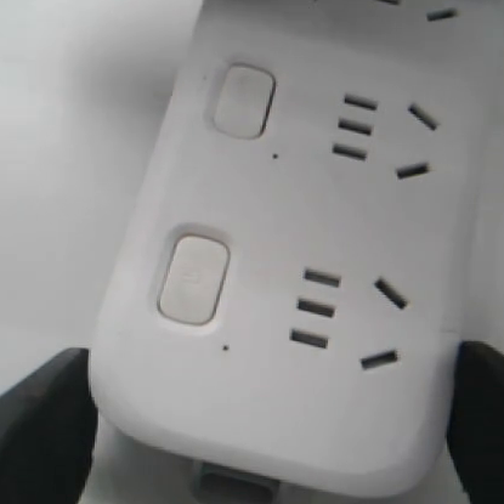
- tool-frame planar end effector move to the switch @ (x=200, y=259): 1.4 cm left, then 3.2 cm up.
